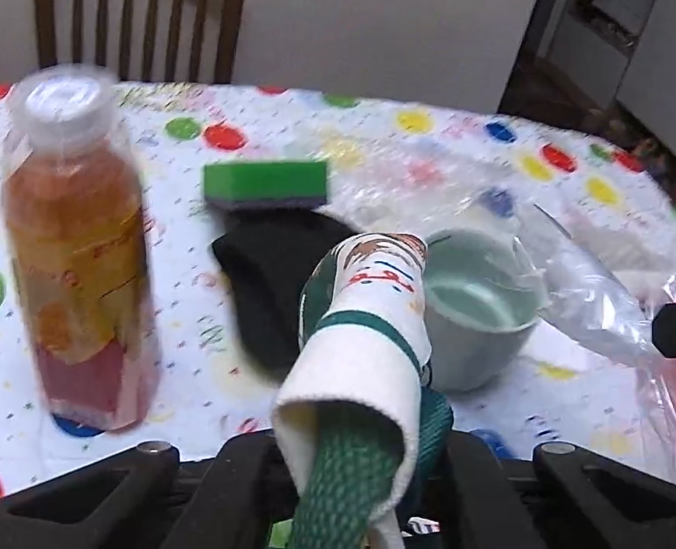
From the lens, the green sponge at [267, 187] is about 36.1 cm away.
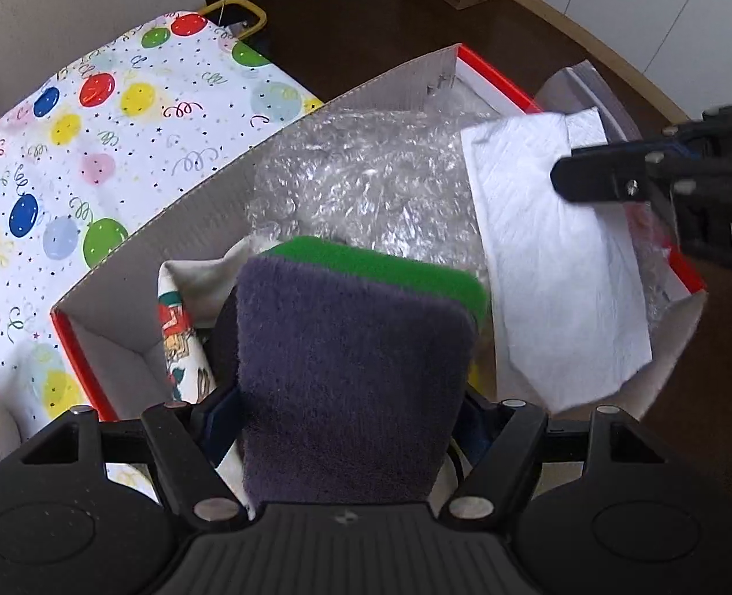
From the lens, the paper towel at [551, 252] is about 15.2 cm away.
